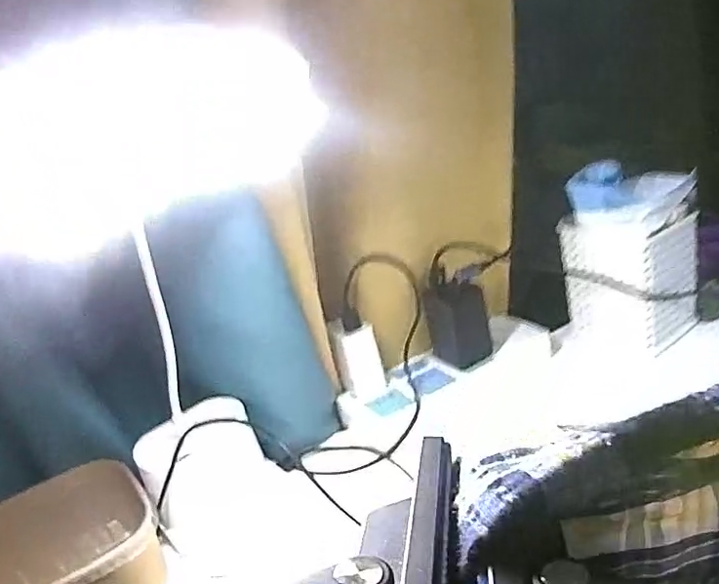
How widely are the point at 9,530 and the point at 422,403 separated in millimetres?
336

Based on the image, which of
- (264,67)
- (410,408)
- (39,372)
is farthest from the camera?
(410,408)

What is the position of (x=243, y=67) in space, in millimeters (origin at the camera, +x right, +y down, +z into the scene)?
(-57, -104, 261)

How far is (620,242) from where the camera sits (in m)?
0.44

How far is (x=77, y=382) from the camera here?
40.6 centimetres

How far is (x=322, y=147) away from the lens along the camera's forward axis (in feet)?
1.43

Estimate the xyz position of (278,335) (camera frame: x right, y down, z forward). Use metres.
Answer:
(-0.059, 0.031, 0.430)

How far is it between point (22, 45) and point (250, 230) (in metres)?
0.19

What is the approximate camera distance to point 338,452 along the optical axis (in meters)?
0.46

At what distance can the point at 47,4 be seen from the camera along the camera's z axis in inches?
10.43

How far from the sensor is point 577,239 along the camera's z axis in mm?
471

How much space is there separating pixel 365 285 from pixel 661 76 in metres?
0.42

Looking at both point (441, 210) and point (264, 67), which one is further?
point (441, 210)

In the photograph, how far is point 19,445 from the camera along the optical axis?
0.41m

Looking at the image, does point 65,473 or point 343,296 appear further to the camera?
point 343,296

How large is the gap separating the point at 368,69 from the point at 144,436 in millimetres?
309

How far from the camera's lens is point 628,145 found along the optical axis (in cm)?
59.2

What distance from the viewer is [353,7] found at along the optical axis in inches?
15.36

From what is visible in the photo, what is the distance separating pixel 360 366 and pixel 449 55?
25.9cm

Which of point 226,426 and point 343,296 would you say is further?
point 343,296

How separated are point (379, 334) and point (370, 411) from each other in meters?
0.07

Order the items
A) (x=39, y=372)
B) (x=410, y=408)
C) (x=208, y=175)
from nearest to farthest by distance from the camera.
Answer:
(x=208, y=175) < (x=39, y=372) < (x=410, y=408)

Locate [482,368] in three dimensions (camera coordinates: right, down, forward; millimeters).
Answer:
(104, 65, 494)
